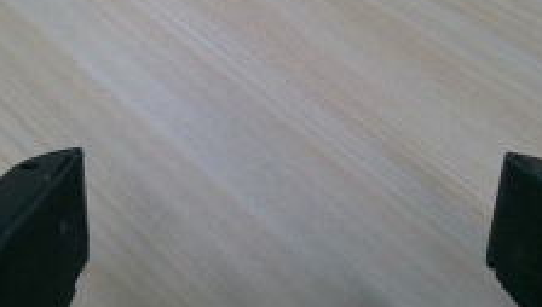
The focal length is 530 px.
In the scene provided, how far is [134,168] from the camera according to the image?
0.139 metres

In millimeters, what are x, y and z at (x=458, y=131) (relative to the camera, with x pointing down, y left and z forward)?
(-6, -54, 155)

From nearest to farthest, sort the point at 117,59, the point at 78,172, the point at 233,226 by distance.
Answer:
the point at 78,172 → the point at 233,226 → the point at 117,59

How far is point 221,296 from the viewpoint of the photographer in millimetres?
125

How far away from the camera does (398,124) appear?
0.154 meters

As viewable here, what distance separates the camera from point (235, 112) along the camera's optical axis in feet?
0.494

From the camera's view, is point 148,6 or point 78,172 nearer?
point 78,172

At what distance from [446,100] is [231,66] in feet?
0.214

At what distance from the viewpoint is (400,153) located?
0.150 m

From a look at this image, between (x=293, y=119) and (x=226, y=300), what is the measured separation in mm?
55

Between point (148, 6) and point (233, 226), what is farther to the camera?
point (148, 6)

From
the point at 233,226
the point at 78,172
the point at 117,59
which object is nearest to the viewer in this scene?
the point at 78,172

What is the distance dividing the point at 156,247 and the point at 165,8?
8.0cm

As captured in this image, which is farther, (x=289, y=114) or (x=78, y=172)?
(x=289, y=114)

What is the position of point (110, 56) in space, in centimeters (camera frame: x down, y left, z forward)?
(-2.9, 4.9, 15.5)

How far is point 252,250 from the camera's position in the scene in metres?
0.132

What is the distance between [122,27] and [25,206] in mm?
101

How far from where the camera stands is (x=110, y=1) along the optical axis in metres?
0.166

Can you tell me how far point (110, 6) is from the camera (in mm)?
165

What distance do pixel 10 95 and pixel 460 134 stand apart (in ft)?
0.425

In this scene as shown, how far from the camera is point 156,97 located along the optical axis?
0.150 meters

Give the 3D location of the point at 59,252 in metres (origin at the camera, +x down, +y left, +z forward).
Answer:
(0.016, 0.033, 0.081)

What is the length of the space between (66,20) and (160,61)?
0.034 meters
